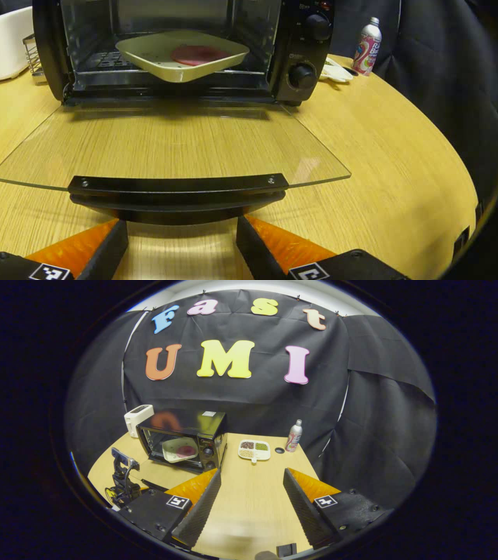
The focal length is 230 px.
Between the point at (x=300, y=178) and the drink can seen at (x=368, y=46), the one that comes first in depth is the point at (x=300, y=178).
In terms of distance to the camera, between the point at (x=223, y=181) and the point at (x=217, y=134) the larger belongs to the point at (x=217, y=134).
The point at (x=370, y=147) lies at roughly twenty-seven centimetres from the camera.
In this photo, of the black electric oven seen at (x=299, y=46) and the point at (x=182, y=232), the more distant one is the black electric oven seen at (x=299, y=46).
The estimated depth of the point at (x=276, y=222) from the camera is sixteen centimetres.
